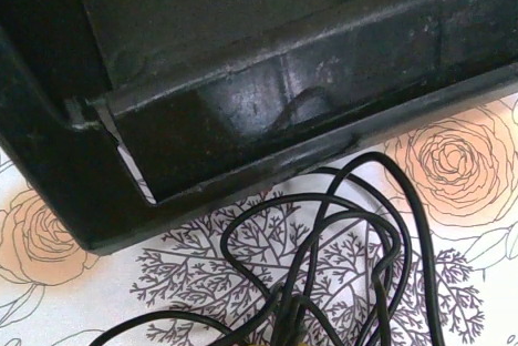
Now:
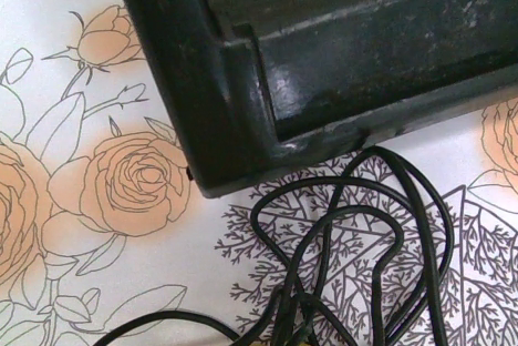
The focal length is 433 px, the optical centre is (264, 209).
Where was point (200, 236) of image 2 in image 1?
[115, 281]
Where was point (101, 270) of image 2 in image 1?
[21, 320]
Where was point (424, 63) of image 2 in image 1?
[287, 119]
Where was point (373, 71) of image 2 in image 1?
[236, 132]
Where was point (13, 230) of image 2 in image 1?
out of view
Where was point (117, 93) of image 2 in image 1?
hidden
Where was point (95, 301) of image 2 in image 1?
out of view
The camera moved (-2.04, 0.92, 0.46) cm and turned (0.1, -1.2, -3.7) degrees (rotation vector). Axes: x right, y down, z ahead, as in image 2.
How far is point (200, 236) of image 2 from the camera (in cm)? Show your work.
In image 1: (115, 281)
Lens distortion: small
With the camera's turn undone = (115, 281) rotated by (-0.1, 1.2, 3.7) degrees = (121, 272)
Parallax in x = 121 - 200 = -79 px
Pixels from centre = 121 - 264 = -143 px
Depth = (focal length × move right - pixels from centre × move ahead) / parallax = (433 × (-2.04) - (-143) × 0.46) / (-79) = (-883.32 - (-65.78)) / (-79) = -817.54 / (-79) = 10.3 cm
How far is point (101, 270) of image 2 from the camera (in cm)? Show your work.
In image 1: (21, 320)
Lens distortion: small
With the camera's turn undone = (21, 320) rotated by (-0.1, 1.2, 3.7) degrees = (26, 304)
Parallax in x = 26 - 101 = -75 px
Pixels from centre = 26 - 264 = -238 px
Depth = (focal length × move right - pixels from centre × move ahead) / parallax = (433 × (-2.04) - (-238) × 0.46) / (-75) = (-883.32 - (-109.48)) / (-75) = -773.84 / (-75) = 10.3 cm
